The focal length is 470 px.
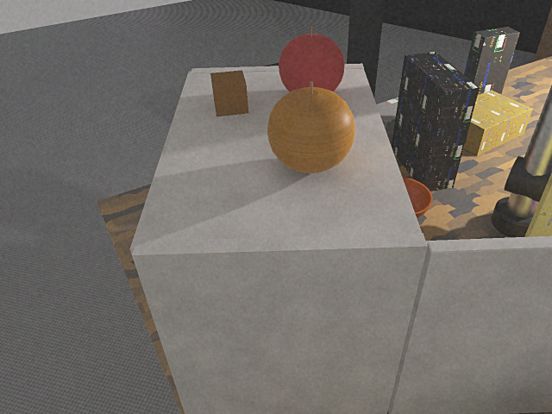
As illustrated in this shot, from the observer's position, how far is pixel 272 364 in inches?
18.28

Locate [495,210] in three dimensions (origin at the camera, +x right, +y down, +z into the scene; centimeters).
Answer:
(35.8, 0.5, 75.4)

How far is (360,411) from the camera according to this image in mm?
529

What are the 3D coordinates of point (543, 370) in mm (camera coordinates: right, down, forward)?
(271, 166, 467)

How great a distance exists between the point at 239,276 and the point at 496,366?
281mm

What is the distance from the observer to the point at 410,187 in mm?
817

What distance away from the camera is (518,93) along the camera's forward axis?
112.2cm

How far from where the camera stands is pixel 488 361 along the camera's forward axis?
45.5 centimetres

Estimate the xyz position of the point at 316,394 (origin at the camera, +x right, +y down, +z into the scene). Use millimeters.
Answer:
(43, 202, 503)

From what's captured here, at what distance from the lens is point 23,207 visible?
7.547 feet

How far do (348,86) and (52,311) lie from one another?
1.643m

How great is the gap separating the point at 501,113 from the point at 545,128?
306 mm

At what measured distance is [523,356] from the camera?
1.477ft

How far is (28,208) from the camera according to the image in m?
2.294

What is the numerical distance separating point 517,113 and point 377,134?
0.591 metres

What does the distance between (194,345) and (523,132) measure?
0.850 metres

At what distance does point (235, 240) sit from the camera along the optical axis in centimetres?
37.3
